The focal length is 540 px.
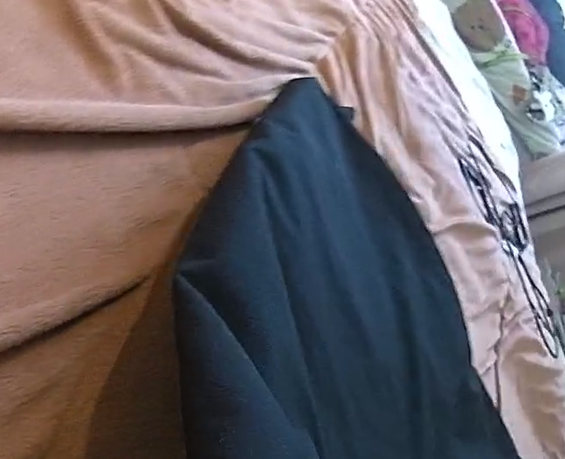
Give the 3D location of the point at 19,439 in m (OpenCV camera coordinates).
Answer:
(-0.068, 0.049, 0.118)

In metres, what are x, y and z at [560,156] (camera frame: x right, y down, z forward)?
(0.873, -0.280, 1.573)

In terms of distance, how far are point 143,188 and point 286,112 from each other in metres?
0.101

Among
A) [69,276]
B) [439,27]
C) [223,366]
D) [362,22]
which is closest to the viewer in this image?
[223,366]

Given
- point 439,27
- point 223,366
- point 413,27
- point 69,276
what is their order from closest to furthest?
1. point 223,366
2. point 69,276
3. point 413,27
4. point 439,27

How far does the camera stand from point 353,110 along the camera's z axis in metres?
0.451

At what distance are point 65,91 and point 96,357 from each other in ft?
0.332

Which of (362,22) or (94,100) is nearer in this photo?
(94,100)

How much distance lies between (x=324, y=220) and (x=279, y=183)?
32 mm

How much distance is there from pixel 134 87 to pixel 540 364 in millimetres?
658

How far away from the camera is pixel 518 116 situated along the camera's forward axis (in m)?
1.631

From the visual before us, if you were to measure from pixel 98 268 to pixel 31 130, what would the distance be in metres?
0.053

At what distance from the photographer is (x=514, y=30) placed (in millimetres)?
1582

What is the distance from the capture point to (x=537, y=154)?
5.365 ft

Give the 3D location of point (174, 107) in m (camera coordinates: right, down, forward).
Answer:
(-0.047, -0.056, 0.234)

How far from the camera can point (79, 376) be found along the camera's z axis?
14.3 cm

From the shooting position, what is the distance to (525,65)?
1602 mm

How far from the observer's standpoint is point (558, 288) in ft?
5.261

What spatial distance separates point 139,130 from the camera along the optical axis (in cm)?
21.2

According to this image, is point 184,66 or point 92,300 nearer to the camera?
point 92,300

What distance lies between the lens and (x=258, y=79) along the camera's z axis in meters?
0.321

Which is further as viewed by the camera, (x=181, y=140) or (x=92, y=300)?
(x=181, y=140)

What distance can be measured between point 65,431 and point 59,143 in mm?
97
